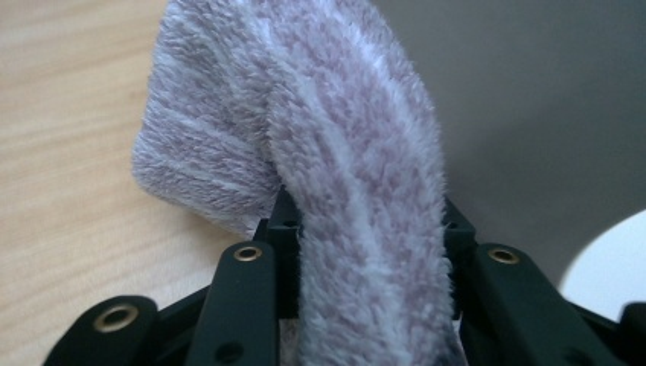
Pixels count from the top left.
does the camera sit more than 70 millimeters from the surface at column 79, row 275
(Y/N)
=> Y
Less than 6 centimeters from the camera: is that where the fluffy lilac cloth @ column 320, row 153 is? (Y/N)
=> N
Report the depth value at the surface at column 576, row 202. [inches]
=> Estimated at 5.6 inches.
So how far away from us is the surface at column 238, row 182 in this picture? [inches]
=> It's roughly 3.9 inches from the lens.
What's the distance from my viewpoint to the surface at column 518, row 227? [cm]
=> 12.5 centimeters, roughly.
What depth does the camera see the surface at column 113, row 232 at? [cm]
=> I'd say 13.5 centimeters.
